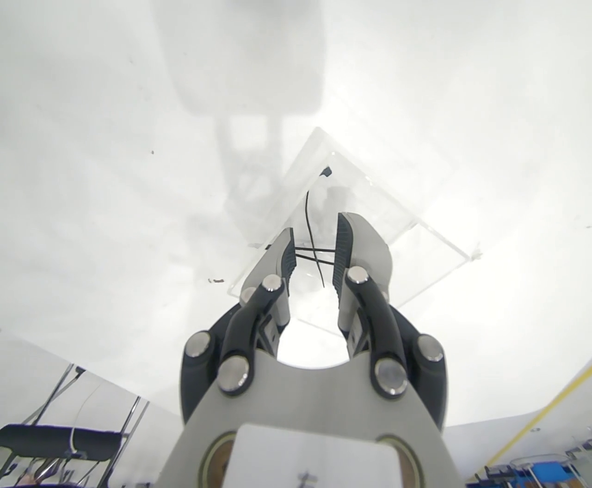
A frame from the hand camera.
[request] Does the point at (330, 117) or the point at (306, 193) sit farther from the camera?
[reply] The point at (306, 193)
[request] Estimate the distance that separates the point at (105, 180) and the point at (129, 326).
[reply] About 150 millimetres
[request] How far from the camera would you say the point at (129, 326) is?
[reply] About 194 millimetres
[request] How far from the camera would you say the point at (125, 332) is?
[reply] About 199 millimetres
